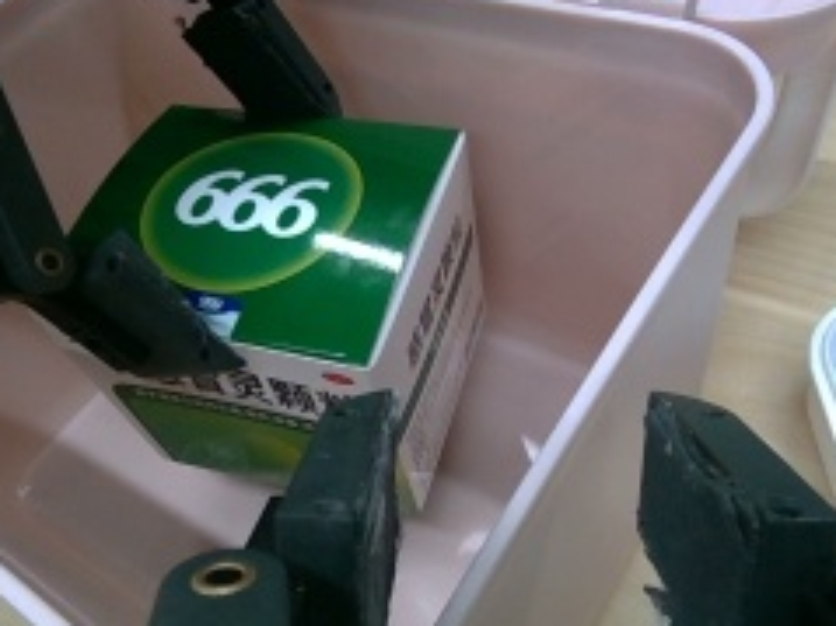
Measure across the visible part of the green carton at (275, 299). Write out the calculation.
Real span ≈ 9.5 cm
Edge pixels: (259, 476), (292, 124)
Span in the image = sqrt((292 - 259)^2 + (476 - 124)^2) = 354 px
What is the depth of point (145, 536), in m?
0.254
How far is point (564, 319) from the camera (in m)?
0.247
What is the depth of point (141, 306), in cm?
14.8
